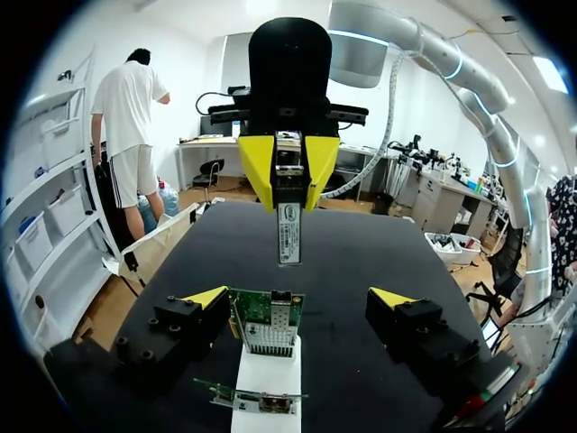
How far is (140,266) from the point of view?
531mm

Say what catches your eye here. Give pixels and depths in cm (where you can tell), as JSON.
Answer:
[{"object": "green circuit board", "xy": [262, 335], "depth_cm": 16.2}, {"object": "optical module", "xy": [288, 230]}, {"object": "network port", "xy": [281, 311], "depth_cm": 14.0}]

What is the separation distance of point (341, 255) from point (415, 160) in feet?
6.474

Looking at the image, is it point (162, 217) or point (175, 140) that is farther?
point (175, 140)

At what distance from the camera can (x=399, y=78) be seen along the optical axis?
1.982 m

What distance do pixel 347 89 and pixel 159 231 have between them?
286.0cm

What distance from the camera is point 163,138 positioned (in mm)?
1799

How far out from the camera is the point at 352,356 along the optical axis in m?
0.214

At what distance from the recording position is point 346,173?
8.675 ft

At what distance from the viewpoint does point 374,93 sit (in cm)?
221.2

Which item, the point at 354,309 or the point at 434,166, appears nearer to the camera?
the point at 354,309

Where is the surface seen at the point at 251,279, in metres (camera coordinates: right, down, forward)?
(-0.084, 0.109, 0.334)

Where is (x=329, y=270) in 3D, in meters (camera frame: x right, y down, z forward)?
(0.065, 0.101, 0.374)

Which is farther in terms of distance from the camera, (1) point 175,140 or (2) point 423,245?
(1) point 175,140

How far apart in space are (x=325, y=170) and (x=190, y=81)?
3135mm

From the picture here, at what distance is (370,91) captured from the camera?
221.0 centimetres

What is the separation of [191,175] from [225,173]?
59.2 cm

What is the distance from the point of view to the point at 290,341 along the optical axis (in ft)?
0.555
